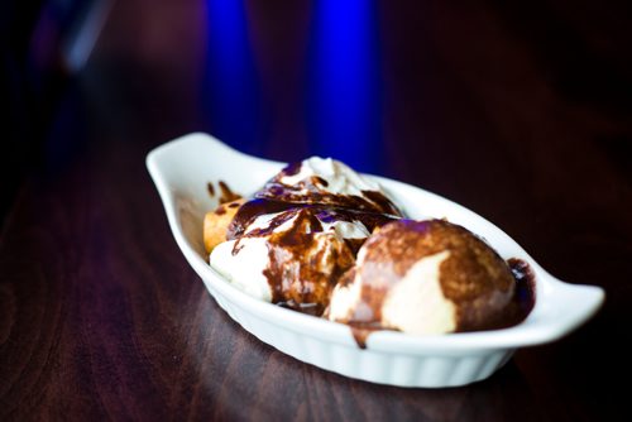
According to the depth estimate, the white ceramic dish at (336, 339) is forty-seven centimetres from the camera.
